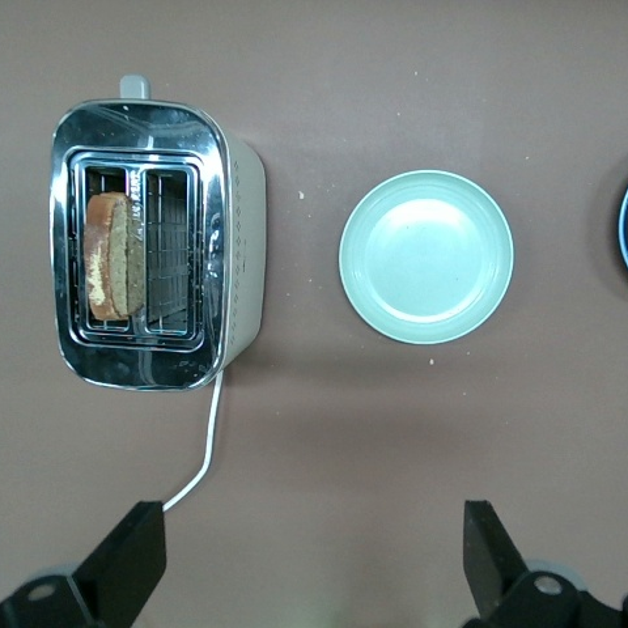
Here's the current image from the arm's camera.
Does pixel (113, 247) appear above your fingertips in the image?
Yes.
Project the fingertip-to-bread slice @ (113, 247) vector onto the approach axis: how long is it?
24 cm from the fingertips.
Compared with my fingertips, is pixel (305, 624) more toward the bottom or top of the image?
Pixel (305, 624) is nearer the bottom of the image than the fingertips.
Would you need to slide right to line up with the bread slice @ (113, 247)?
no
